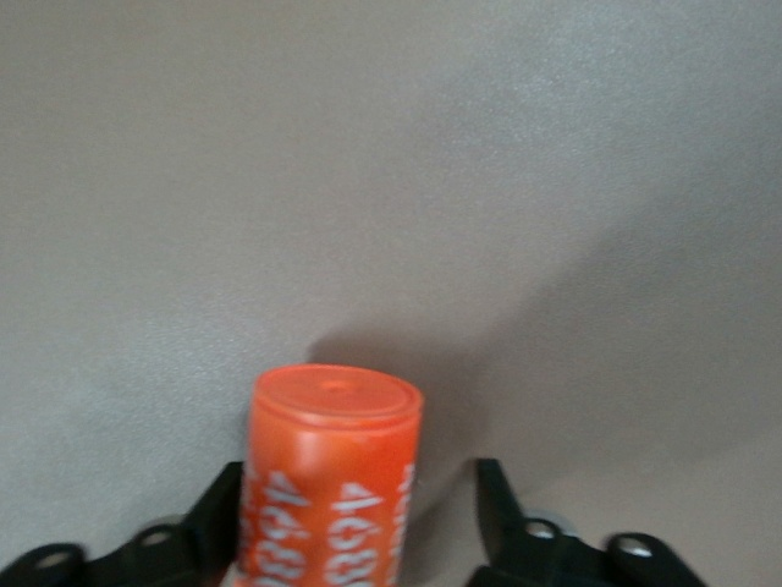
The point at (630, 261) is 0 mm above the table.
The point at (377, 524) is 45 mm above the table.
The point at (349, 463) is 48 mm above the table.
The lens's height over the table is 147 mm.
